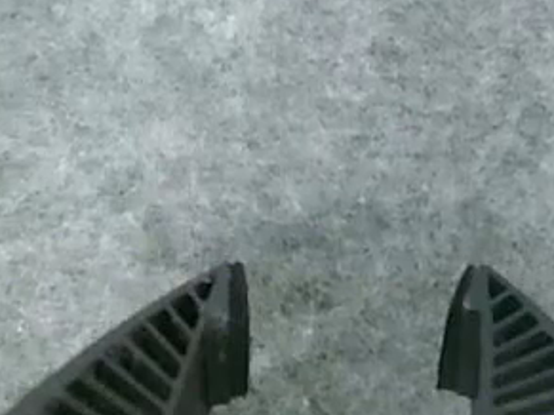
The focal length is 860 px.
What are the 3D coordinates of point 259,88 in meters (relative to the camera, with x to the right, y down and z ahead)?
(-0.003, -0.024, 0.172)

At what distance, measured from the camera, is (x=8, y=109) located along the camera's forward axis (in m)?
0.171

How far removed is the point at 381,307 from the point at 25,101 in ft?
0.264

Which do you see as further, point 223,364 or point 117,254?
point 117,254

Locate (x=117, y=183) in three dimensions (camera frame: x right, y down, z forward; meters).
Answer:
(-0.031, -0.005, 0.166)

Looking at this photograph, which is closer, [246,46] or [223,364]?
[223,364]

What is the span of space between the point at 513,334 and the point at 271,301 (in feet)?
0.173

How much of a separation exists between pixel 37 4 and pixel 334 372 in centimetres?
9.6

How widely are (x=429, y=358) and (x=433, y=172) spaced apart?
0.036m

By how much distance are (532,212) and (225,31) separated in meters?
0.071

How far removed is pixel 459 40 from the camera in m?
0.175

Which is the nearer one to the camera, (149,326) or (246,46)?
(149,326)

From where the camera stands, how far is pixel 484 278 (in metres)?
0.126

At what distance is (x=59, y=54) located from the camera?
174mm

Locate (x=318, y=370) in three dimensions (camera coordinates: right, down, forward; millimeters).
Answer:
(7, 29, 154)

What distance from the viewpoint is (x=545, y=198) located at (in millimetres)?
164

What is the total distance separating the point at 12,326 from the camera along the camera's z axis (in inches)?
6.18

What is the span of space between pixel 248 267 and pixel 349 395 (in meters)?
0.029

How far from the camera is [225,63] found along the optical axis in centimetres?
17.4

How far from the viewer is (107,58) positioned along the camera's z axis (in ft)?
0.571

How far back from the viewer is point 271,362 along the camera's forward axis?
15.4cm
